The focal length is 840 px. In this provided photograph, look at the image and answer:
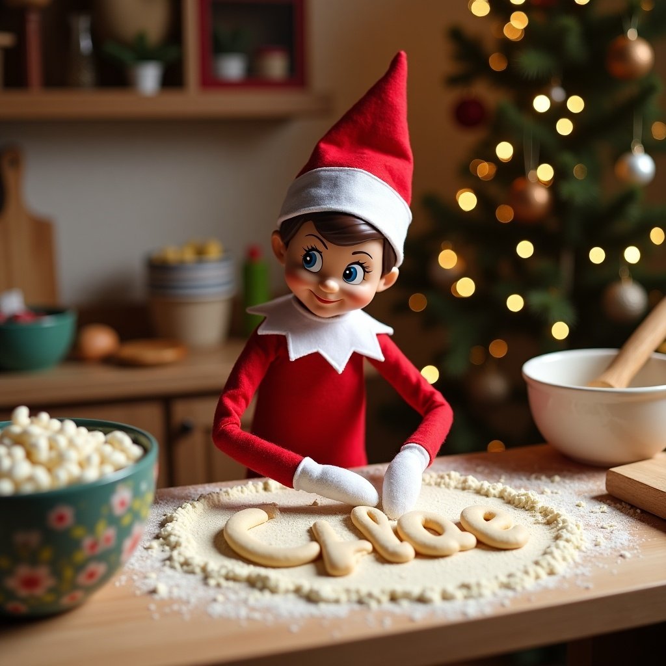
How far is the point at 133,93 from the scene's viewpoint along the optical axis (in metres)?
2.00

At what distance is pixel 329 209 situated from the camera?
94 centimetres

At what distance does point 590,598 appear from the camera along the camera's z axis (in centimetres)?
73

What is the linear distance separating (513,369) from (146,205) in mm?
1168

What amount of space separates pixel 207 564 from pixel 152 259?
1427 millimetres

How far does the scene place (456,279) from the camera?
1951 mm

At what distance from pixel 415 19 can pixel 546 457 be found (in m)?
1.70

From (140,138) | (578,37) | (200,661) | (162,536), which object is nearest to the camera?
(200,661)

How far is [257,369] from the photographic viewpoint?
1.04 meters

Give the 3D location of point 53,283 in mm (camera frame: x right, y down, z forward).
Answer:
(-750, -134, 2244)

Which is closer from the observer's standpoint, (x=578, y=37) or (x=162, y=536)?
(x=162, y=536)

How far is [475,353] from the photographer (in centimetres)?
207

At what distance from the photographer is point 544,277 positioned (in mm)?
1853

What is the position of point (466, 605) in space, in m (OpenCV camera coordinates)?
(0.11, 0.23, 0.72)

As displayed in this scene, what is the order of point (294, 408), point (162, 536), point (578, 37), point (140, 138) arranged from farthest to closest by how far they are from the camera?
point (140, 138)
point (578, 37)
point (294, 408)
point (162, 536)

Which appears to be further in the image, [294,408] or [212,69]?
[212,69]

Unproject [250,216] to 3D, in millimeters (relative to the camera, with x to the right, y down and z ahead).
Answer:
(-240, -340, 2434)

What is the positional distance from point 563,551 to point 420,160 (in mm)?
1839

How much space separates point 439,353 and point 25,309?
101cm

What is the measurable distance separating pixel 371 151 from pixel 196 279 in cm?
114

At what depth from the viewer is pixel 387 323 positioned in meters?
2.51

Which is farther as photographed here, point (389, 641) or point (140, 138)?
point (140, 138)

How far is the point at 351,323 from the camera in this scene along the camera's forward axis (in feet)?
3.46
